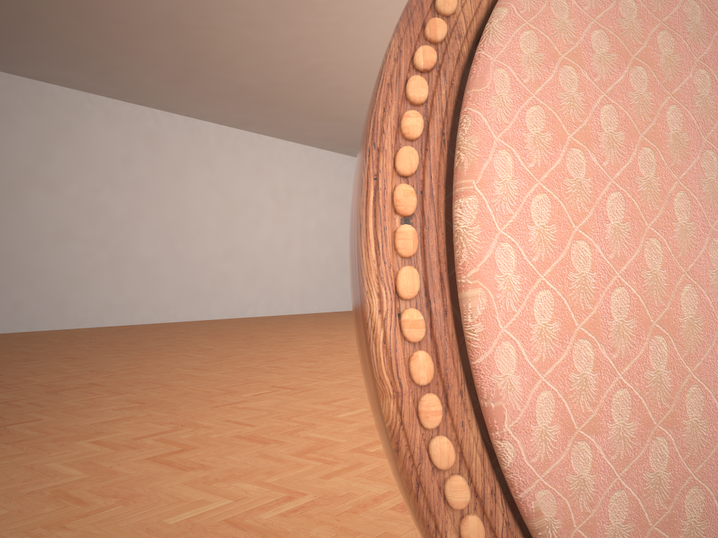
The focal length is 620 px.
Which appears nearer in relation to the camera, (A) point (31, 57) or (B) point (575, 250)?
(B) point (575, 250)

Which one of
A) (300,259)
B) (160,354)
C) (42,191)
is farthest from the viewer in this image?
(300,259)

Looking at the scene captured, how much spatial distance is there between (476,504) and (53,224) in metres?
11.1

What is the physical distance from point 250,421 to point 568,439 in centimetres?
321

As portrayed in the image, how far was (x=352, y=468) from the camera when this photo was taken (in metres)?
2.42

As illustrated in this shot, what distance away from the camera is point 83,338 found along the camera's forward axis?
8409 mm

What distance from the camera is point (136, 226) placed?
1126cm

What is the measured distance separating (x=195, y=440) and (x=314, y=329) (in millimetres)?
6797

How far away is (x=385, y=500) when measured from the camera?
207cm

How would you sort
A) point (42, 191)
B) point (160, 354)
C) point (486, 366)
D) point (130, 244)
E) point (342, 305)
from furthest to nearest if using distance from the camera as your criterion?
1. point (342, 305)
2. point (130, 244)
3. point (42, 191)
4. point (160, 354)
5. point (486, 366)

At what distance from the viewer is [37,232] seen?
32.5ft

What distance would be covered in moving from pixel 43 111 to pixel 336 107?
16.2ft

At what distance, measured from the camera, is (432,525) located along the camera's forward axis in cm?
21

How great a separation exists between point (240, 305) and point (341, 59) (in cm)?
598

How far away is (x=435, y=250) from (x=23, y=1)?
8571mm

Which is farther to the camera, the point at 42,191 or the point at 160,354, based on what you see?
the point at 42,191

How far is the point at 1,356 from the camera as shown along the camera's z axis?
6341 millimetres

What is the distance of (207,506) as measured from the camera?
2021 millimetres

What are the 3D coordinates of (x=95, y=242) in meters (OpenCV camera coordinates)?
(-4.52, -0.59, 10.64)

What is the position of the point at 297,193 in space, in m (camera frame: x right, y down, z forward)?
(-1.43, -1.94, 14.54)

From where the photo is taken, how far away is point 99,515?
195cm

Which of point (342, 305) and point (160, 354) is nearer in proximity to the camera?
point (160, 354)

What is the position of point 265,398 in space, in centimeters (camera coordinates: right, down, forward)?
(-59, 77, 392)
